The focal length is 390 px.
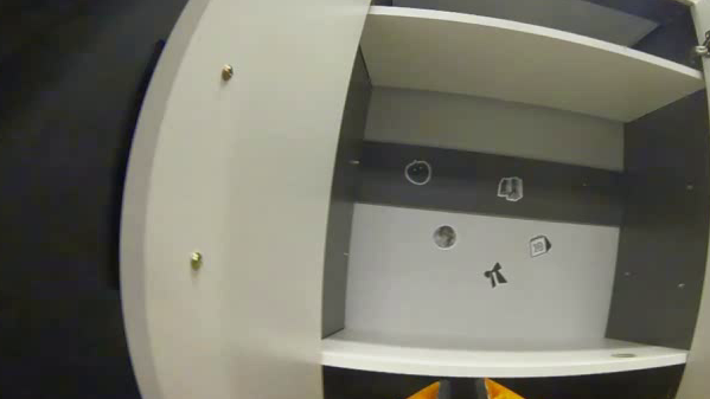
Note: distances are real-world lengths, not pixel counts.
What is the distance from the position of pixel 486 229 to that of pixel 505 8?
40.6 cm

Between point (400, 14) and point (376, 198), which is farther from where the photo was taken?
point (376, 198)

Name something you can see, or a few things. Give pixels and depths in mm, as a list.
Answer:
- tall grey double-door shoe cabinet (513, 60): 432 mm

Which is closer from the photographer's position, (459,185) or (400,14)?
(400,14)

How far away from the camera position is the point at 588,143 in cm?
53.9

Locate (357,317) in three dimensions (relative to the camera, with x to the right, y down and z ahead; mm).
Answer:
(-4, 219, 602)

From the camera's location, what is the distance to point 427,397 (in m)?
0.120

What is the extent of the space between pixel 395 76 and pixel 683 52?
0.436m

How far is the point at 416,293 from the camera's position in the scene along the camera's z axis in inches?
23.20

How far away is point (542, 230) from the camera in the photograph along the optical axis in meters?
0.547

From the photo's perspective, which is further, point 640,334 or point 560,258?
point 560,258

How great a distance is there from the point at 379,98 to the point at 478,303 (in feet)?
1.390

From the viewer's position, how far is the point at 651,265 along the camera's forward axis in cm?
40.9

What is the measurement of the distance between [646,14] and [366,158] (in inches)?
20.47

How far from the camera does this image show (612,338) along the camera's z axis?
0.477 m

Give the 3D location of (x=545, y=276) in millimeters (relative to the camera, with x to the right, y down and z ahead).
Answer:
(300, 142, 538)

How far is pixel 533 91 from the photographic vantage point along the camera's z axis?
506 millimetres

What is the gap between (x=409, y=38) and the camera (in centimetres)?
43.6
